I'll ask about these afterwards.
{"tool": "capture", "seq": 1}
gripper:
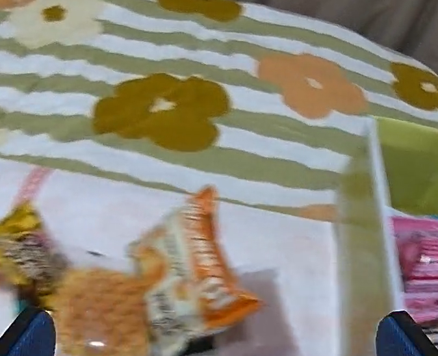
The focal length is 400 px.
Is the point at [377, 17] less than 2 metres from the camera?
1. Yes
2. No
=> 1
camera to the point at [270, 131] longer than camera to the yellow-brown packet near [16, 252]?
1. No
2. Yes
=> 2
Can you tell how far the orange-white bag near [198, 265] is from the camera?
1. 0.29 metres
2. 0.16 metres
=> 1
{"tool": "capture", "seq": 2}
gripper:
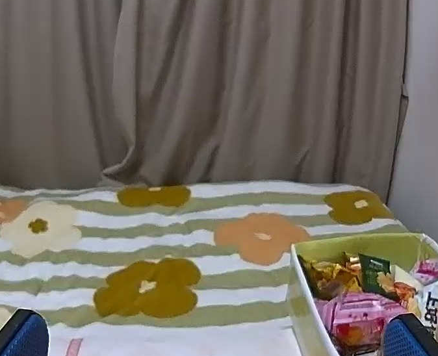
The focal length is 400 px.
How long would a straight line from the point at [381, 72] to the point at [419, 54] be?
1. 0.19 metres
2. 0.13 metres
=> 1
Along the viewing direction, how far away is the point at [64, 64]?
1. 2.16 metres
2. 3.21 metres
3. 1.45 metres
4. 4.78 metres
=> 3
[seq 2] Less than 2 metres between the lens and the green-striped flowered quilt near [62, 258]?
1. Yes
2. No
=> 1
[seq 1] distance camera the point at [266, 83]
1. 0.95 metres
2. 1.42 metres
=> 1
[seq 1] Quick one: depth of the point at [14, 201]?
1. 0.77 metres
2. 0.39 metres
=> 2
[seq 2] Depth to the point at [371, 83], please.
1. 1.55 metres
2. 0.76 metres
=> 1
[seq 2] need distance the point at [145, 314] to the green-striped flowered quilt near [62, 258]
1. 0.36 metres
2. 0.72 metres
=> 1
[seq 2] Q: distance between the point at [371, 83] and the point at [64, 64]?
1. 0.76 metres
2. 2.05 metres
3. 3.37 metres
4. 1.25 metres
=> 4
